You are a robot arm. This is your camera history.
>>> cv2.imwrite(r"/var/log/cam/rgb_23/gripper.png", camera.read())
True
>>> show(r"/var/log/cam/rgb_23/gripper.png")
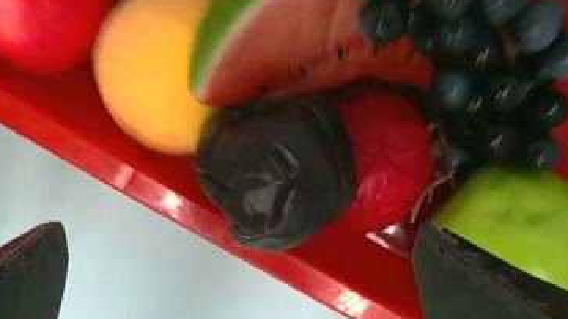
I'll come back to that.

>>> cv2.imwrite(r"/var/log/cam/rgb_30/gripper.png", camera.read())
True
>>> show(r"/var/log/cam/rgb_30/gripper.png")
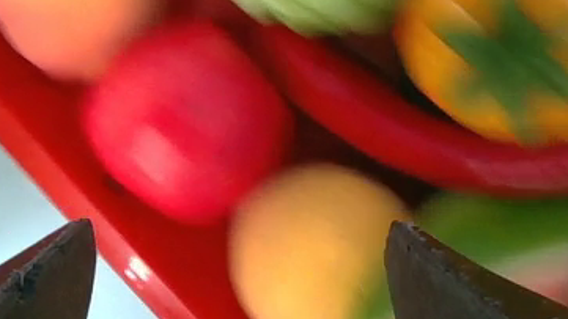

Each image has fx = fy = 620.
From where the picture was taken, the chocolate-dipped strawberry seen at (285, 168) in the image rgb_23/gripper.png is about 0.21 m away.
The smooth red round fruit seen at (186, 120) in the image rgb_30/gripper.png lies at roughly 0.22 m from the camera.
